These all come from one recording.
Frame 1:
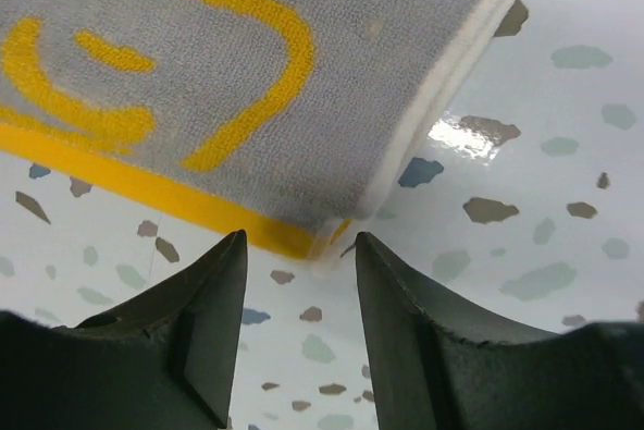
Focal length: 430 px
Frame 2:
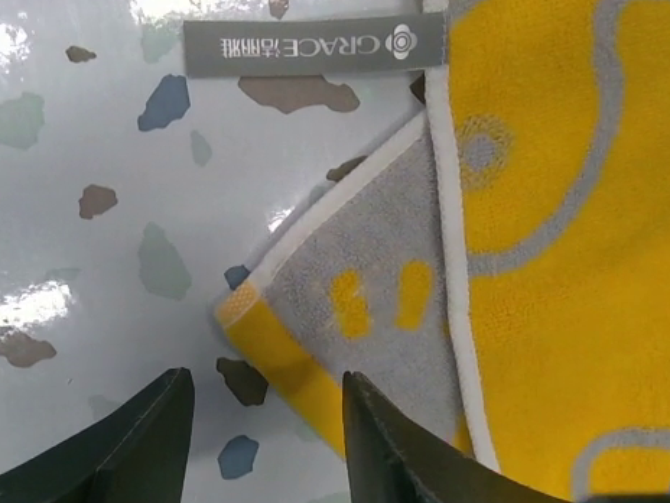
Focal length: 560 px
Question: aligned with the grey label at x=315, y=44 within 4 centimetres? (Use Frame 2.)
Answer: no

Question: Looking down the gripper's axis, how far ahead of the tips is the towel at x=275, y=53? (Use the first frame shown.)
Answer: 3.5 centimetres

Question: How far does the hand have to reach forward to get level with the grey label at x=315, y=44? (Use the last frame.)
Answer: 5.8 centimetres

